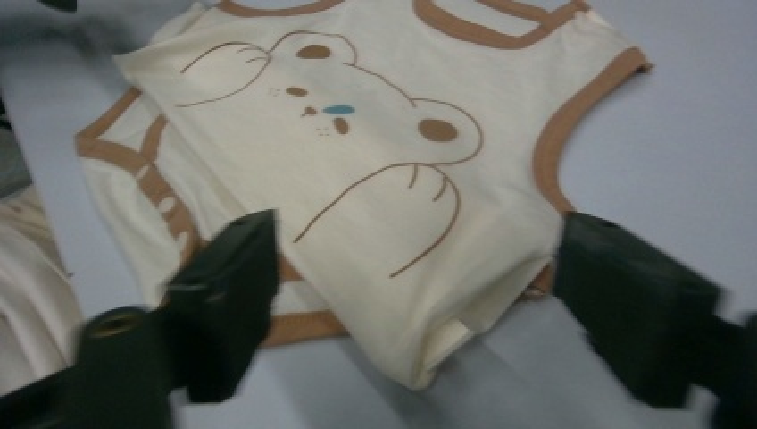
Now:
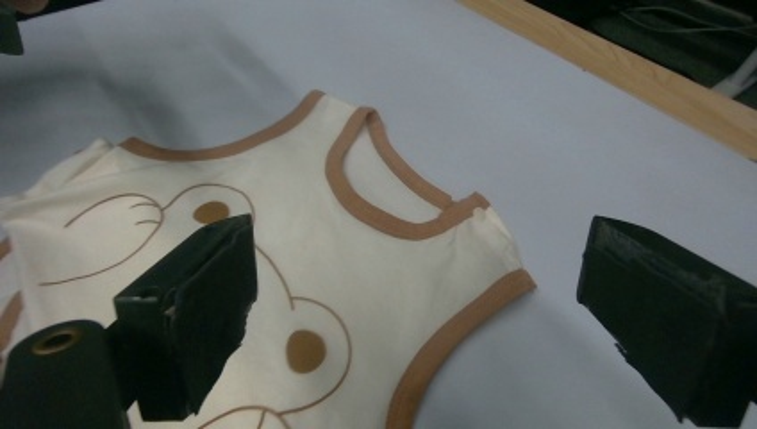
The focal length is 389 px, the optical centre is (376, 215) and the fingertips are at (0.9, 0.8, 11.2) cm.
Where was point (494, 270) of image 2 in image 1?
[606, 54]
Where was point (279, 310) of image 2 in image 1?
[402, 108]
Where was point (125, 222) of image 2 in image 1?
[237, 62]
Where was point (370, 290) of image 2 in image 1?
[485, 86]
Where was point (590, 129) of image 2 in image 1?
out of view
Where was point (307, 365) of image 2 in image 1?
[444, 138]
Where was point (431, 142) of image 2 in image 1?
out of view
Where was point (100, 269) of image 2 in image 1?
[225, 94]
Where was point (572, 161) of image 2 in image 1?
out of view
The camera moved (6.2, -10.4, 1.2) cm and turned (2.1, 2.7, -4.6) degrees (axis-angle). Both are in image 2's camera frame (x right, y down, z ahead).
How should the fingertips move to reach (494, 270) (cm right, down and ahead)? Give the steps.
Match in image 1: (606, 54)
Lens distortion: small
With the camera's turn undone = (606, 54) rotated by (-2.1, -2.7, 4.6) degrees = (590, 92)
Shift in y = 92 - 270 = -178 px
Pixels from centre = 92 - 215 = -123 px
Depth = (focal length · move down - pixels from centre · move ahead) / shift = (389 · (-10.4) - (-123) · 1.2) / (-178) = (-4045.6 - (-147.6)) / (-178) = -3898 / (-178) = 21.9 cm
Right of the camera = (x - centre x) · depth / focal length = (494 - 376) · 21.9 / 389 = 6.6 cm
Down from the camera = (y - centre y) · depth / focal length = (270 - 215) · 21.9 / 389 = 3.1 cm
Offset = (right, down, depth) - fingertips = (6.6, 3.1, 21.9) - (0.9, 0.8, 11.2) = (5.7, 2.3, 10.7) cm
Between the fingers? no
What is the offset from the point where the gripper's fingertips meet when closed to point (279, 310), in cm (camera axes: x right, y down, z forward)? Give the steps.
Match in image 1: (402, 108)
Lens distortion: small
With the camera's turn undone = (402, 108) rotated by (-2.1, -2.7, 4.6) degrees = (391, 125)
Shift in y = 125 - 310 = -185 px
Pixels from centre = 125 - 215 = -90 px
Depth = (focal length · move down - pixels from centre · move ahead) / shift = (389 · (-10.4) - (-90) · 1.2) / (-185) = (-4045.6 - (-108)) / (-185) = -3937.6 / (-185) = 21.3 cm
Right of the camera = (x - centre x) · depth / focal length = (279 - 376) · 21.3 / 389 = -5.3 cm
Down from the camera = (y - centre y) · depth / focal length = (310 - 215) · 21.3 / 389 = 5.2 cm
Offset = (right, down, depth) - fingertips = (-5.3, 5.2, 21.3) - (0.9, 0.8, 11.2) = (-6.2, 4.4, 10.1) cm
Between the fingers? no
